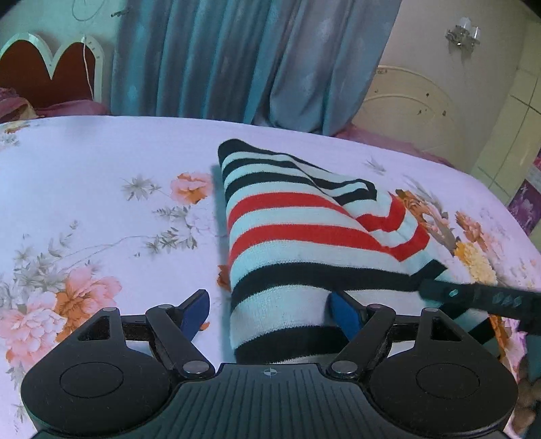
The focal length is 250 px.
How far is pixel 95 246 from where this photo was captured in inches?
7.66

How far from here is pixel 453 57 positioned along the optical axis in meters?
1.213

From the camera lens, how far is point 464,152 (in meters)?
1.857

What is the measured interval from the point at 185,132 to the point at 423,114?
1.904m

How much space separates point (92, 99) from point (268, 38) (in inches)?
41.72

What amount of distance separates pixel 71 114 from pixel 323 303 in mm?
1537

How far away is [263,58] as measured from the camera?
1.111 meters

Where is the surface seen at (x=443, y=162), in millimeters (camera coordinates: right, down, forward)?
(1523, -624, 1798)

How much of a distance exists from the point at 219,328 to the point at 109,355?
12.7 cm

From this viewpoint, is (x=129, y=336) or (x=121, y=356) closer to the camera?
(x=121, y=356)

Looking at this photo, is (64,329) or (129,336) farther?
(64,329)

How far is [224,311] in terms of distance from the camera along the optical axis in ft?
0.629

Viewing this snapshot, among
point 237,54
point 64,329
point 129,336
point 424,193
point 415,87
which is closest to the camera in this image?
point 129,336

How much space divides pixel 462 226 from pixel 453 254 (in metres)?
0.135

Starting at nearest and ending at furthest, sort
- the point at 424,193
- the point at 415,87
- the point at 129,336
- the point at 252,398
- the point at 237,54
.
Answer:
the point at 252,398 < the point at 129,336 < the point at 424,193 < the point at 237,54 < the point at 415,87

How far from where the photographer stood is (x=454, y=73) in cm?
130.4

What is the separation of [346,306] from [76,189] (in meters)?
0.309

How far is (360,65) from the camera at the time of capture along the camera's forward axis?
1.165 m

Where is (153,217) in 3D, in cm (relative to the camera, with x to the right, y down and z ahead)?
(-12.0, -1.6, 24.1)

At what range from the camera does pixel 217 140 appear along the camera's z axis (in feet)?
1.320

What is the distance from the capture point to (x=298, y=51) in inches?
43.00

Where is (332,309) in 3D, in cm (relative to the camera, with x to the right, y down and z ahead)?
(3.5, 4.2, 13.5)

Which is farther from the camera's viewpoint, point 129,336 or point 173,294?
point 173,294
